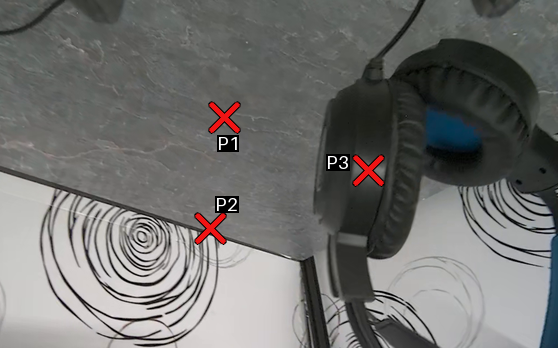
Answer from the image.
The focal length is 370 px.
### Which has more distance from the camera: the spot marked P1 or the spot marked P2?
That would be the spot marked P2.

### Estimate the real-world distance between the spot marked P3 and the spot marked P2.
Roughly 54.2 centimetres in a straight line.

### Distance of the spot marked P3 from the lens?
Somewhere near 20.1 centimetres.

